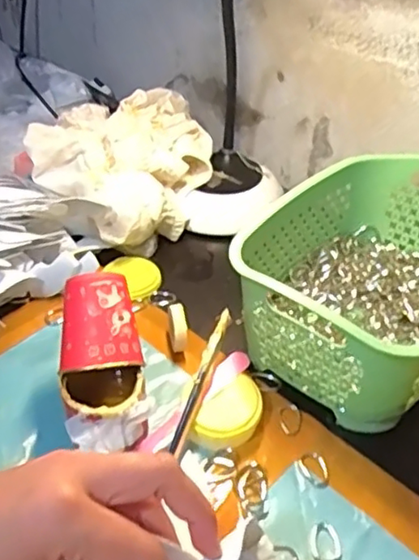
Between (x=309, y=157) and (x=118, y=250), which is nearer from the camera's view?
(x=118, y=250)

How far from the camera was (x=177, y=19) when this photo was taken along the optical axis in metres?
0.815

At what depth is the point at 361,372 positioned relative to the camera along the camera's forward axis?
495mm

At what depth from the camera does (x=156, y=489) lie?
279mm

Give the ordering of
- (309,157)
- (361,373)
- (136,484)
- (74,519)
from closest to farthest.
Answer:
(74,519), (136,484), (361,373), (309,157)

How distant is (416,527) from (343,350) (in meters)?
0.138

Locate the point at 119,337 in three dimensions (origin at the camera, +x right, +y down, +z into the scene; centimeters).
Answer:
(-7.1, 4.4, 48.1)

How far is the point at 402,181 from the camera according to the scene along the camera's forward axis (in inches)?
26.25

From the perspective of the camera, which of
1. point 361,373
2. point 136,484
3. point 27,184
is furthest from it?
point 27,184

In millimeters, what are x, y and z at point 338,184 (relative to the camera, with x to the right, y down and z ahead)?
(136, -102, 653)

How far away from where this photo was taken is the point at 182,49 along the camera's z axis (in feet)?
2.762

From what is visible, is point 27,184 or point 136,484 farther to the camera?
point 27,184

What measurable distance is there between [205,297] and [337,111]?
27.5cm

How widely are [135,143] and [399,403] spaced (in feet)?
1.312

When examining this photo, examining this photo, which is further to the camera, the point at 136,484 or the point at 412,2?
the point at 412,2

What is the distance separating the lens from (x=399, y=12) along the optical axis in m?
0.607

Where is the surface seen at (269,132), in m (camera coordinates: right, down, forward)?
(0.079, -0.196, 0.807)

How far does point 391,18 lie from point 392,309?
293 millimetres

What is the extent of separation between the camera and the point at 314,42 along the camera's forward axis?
696 millimetres

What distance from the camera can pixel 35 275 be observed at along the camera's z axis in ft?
2.052

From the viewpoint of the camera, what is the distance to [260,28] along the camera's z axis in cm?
73.0

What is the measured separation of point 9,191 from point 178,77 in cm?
33.6

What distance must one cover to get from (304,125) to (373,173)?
0.145m
